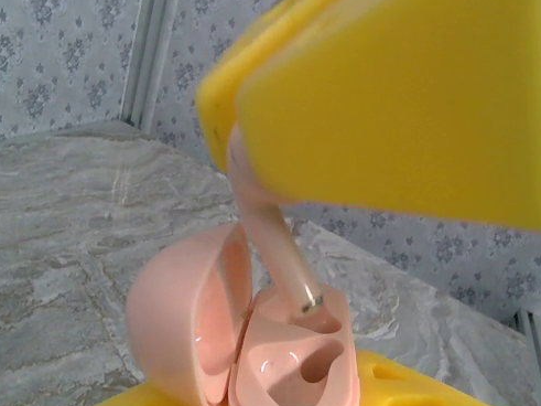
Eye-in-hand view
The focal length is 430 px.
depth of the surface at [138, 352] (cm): 6.3
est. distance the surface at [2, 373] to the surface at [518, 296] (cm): 65.9
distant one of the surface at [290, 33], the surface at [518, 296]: surface at [518, 296]
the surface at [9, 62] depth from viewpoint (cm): 56.0
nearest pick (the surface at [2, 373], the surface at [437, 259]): surface at [2, 373]
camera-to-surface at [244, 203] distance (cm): 6.7
